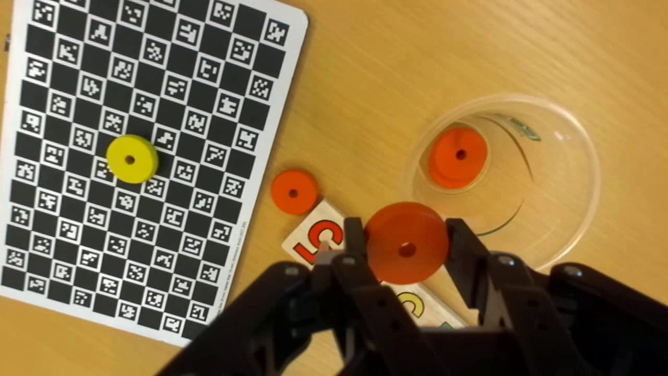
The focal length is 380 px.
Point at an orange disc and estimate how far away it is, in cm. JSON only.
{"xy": [407, 222], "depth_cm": 15.3}
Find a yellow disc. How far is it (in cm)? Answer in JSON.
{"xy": [121, 152], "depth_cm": 28.6}
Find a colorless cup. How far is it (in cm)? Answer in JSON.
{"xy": [588, 162], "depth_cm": 28.1}
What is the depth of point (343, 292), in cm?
10.8
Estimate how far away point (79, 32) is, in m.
0.272
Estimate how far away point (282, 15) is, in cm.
26.6
